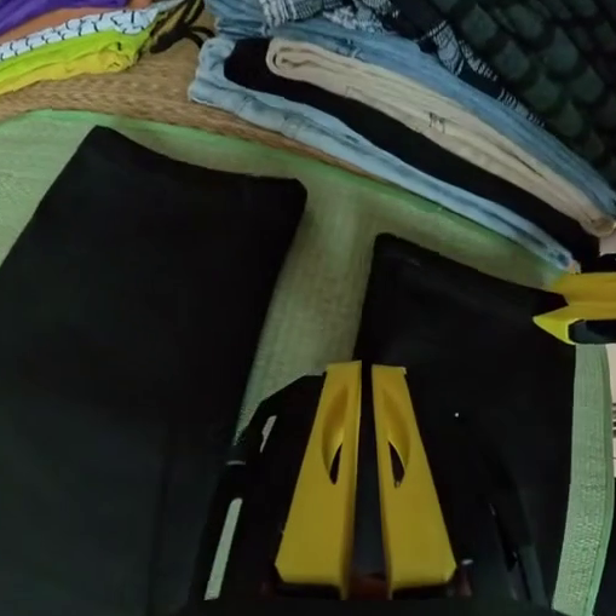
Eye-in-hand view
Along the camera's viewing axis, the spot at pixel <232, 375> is 163 mm out.
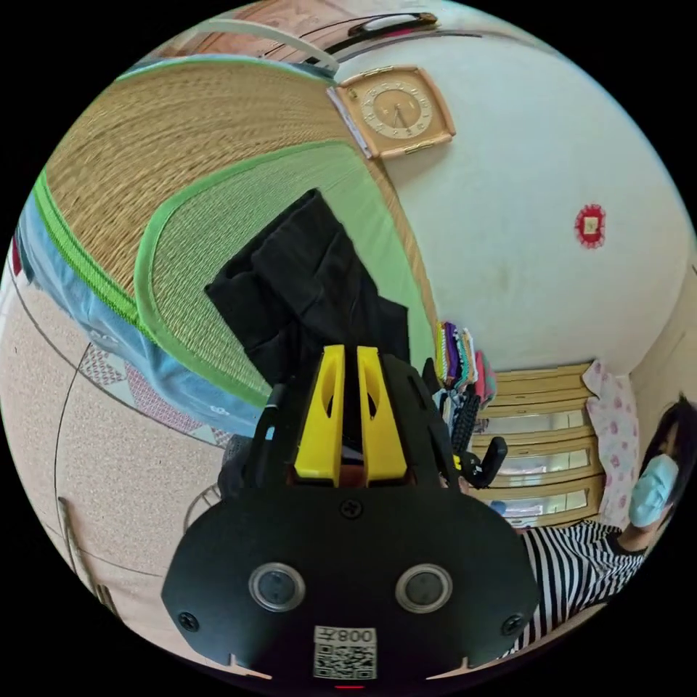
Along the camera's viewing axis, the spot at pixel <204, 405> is 184 mm out.
